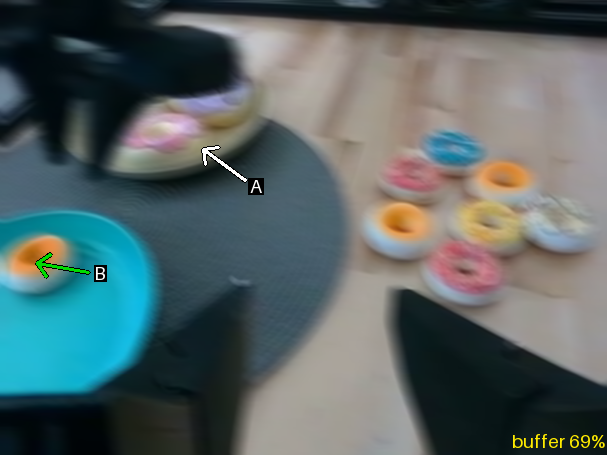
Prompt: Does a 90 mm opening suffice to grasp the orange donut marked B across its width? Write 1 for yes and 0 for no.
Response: 1

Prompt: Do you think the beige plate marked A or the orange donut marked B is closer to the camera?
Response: the orange donut

